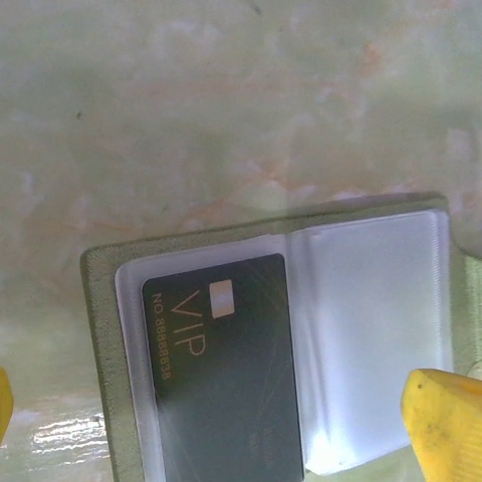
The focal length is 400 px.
(1) Looking at this photo, what's the depth of the dark VIP card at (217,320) in millimetres? Digits only.
Solution: 129
(2) Estimate the left/right move needed to align the gripper with the dark VIP card. [millimetres] Digits only. Positive means left.
Solution: -4
